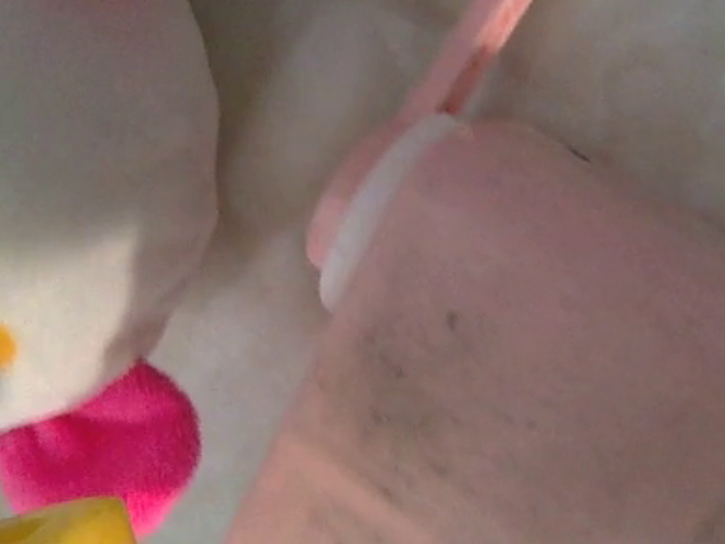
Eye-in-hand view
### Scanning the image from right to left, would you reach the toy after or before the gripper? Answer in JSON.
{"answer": "after"}

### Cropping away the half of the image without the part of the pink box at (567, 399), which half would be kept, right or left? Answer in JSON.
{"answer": "right"}

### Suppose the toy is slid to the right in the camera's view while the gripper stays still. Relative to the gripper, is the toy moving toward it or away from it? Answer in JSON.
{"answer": "toward it"}

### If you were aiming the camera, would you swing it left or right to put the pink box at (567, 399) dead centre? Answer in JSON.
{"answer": "right"}

